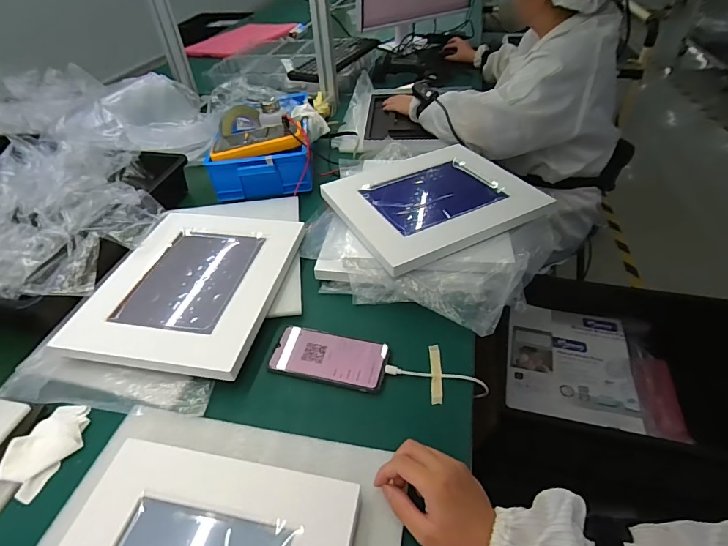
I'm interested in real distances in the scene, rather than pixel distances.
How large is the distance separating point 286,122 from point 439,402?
596 mm

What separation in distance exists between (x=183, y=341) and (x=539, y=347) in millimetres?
818

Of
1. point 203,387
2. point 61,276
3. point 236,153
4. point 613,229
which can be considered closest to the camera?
point 203,387

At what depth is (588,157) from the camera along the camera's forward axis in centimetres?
92.2

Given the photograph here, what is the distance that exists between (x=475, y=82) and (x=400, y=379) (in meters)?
1.055

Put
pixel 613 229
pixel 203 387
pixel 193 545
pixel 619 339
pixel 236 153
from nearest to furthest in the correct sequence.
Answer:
pixel 193 545 → pixel 203 387 → pixel 236 153 → pixel 619 339 → pixel 613 229

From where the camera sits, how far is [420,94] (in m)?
0.927

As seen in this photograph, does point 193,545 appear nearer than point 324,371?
Yes

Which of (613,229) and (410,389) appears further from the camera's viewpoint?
(613,229)

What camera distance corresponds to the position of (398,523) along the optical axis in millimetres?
385

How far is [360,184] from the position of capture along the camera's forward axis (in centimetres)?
72.0

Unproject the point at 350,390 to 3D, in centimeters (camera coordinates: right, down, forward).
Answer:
(-1.6, 14.3, 50.1)

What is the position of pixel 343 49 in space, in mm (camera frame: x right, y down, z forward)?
(-67, -718, 1326)

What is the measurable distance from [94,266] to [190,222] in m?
0.161

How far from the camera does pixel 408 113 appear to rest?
40.39 inches

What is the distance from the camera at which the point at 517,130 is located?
83.4 cm

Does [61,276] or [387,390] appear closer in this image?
[387,390]

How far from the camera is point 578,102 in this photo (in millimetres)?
833

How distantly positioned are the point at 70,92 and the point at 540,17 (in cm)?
111.1

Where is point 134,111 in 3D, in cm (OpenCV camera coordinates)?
(-55.2, -38.8, 99.5)

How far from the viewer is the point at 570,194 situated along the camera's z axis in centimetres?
99.8

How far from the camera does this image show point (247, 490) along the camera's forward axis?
1.303 feet

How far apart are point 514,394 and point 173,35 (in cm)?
126.6
